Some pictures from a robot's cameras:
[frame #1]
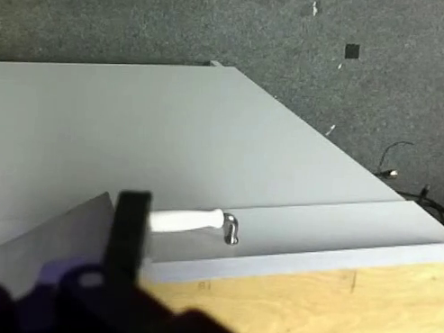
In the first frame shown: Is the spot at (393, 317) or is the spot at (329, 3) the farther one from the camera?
the spot at (329, 3)

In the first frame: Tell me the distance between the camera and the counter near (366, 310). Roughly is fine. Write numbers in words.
five hundred fifty-two millimetres

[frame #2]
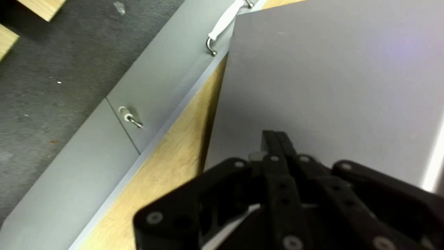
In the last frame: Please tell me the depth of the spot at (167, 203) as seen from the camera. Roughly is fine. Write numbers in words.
ninety-three millimetres

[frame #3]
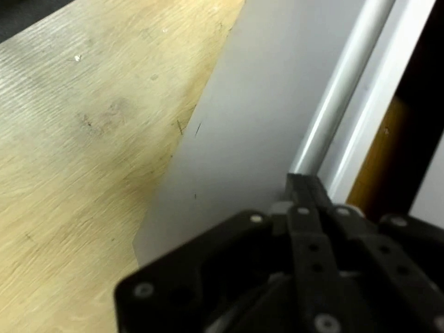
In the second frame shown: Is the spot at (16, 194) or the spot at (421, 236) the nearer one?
the spot at (421, 236)

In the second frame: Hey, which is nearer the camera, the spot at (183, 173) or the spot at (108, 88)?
the spot at (183, 173)

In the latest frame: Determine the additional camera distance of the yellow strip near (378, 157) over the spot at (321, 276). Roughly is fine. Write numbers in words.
three hundred forty millimetres

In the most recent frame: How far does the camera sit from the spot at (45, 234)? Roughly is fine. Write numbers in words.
four hundred forty millimetres

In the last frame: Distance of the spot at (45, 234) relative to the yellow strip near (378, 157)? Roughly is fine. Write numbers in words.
four hundred thirty-three millimetres

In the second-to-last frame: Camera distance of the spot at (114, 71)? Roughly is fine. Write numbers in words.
one thousand one hundred eighteen millimetres

